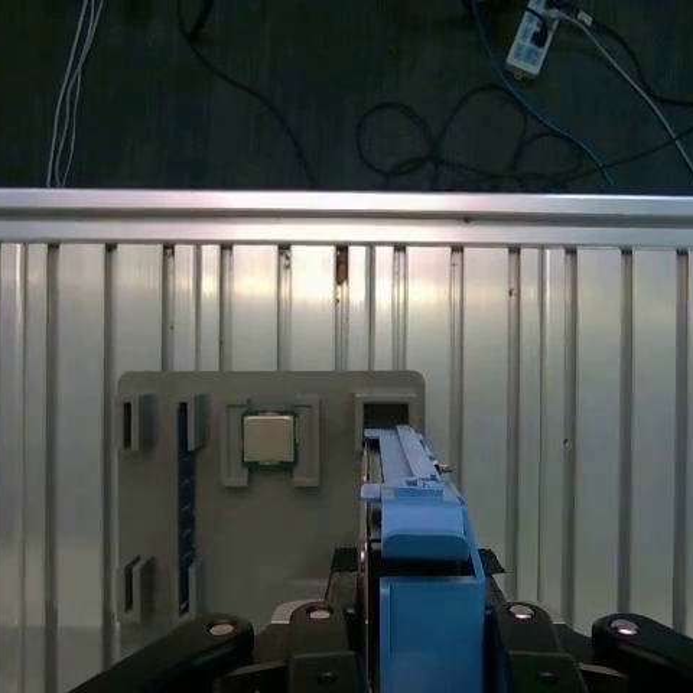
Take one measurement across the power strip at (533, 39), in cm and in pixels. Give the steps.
Actual size ≈ 7.5 cm
Opposite edges: (517, 33), (549, 46)
Apparent size = √((549 - 517)² + (46 - 33)²) = 35 px
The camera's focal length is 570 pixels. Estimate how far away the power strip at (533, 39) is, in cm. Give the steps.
Distance = focal length × actual size / apparent size = 570 × 7.5 / 35 = 122.1 cm
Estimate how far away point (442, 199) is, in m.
0.397
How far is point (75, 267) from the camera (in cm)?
39.5
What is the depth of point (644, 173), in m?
1.249
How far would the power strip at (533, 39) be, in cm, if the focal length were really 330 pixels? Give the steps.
Distance = focal length × actual size / apparent size = 330 × 7.5 / 35 = 70.7 cm
